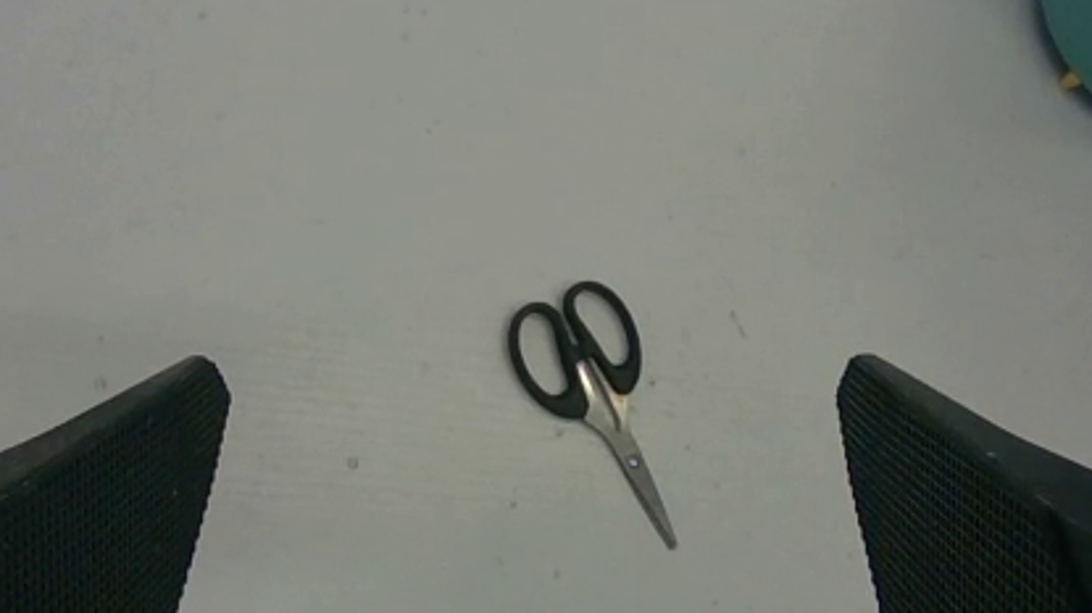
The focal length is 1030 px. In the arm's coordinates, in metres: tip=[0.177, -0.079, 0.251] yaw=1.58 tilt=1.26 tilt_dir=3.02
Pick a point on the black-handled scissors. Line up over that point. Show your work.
Black-handled scissors: at (580, 364)
Going straight down, the gripper lands at: (270, 583)
Error right in the image ≈ 0.115 m
Error up in the image ≈ 0.093 m
Image right, in the arm's axes = (cos(yaw), sin(yaw)) = (cos(1.58), sin(1.58)) = (-0.009, 1.000)
Image up, in the arm's axes = (-sin(yaw), cos(yaw)) = (-1.000, -0.009)
Move = error right × image right + error up × image up = 0.115 × (-0.009, 1.000) + 0.093 × (-1.000, -0.009) = (-0.094, 0.114) m
Target = tip + move = (0.177, -0.079) + (-0.094, 0.114) = (0.083, 0.035) m
Length of the move = √((-0.094)² + 0.114²) = 0.148 m
Lined up before moving (within 0.02 m)? 0.148 ≥ 0.02, so no
